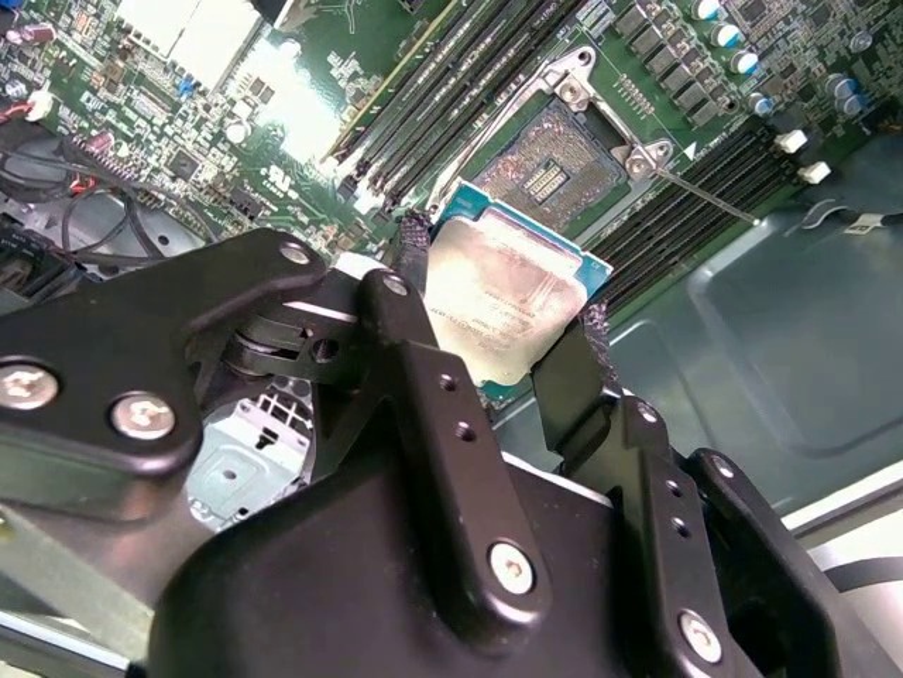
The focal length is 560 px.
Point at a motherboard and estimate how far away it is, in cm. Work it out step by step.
Pixel: (315, 119)
Edge pixels: (109, 143), (861, 143)
Size in the image = 861 − 109 = 752 px
Actual size ≈ 34.7 cm
Distance from the camera = focal length × actual size ÷ size in the image = 560 × 34.7 ÷ 752 = 25.8 cm
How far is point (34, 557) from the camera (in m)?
0.059
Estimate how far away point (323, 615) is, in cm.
5.6
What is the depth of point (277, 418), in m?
0.265
